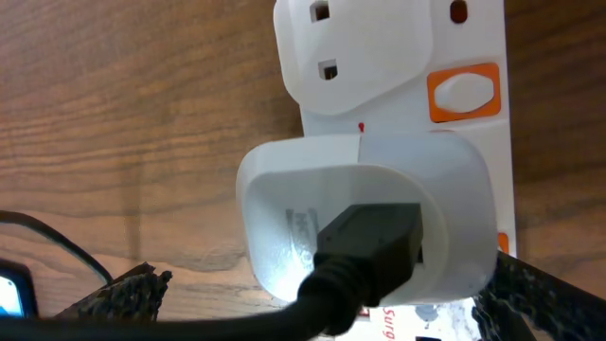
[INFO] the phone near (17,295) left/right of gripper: left
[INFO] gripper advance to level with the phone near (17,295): 0.097 m
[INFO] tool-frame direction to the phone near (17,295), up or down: down
